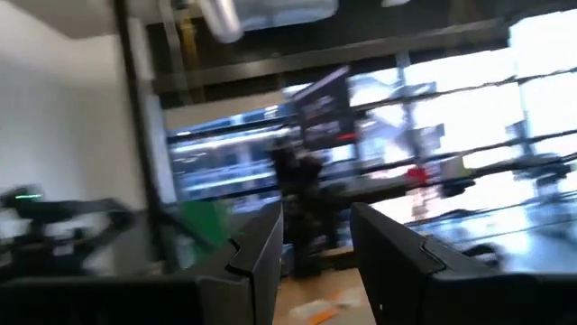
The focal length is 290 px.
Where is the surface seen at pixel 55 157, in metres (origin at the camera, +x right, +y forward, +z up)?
(-1.774, 2.161, 0.040)

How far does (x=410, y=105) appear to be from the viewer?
3454 mm

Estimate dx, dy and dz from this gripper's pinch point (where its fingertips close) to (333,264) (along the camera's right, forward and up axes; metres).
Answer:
(0.089, 0.652, -0.245)

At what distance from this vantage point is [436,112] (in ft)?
11.376

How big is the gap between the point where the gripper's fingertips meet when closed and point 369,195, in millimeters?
1096

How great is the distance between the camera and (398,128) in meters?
3.469

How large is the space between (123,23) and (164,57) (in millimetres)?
2840

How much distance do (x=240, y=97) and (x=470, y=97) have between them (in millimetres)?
2696

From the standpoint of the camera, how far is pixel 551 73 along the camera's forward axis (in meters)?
3.420

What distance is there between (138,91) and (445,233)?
136.51 inches

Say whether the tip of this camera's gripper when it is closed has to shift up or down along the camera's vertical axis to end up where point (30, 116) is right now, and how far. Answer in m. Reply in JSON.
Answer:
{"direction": "up", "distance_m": 0.345}

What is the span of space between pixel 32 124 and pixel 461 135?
4.083 metres

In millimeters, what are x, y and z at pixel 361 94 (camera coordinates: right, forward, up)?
(784, 3431, 798)

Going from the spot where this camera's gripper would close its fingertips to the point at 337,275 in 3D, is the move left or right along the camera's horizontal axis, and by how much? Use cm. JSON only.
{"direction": "right", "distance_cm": 9.6}

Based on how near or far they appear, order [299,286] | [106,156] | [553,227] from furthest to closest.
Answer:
[553,227]
[106,156]
[299,286]

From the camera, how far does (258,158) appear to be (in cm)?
341.5

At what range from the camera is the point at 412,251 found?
2.74 inches

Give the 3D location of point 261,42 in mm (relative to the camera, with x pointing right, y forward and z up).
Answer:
(-374, 3266, 1333)

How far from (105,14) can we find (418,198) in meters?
3.551

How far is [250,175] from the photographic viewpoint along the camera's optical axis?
11.238ft

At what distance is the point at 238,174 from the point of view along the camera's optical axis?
342.7 cm

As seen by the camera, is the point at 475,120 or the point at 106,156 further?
the point at 475,120

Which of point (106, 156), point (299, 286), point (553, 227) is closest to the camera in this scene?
point (299, 286)

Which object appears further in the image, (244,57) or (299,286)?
(244,57)

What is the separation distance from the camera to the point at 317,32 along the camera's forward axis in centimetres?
327.0

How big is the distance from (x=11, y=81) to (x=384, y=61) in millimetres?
3323
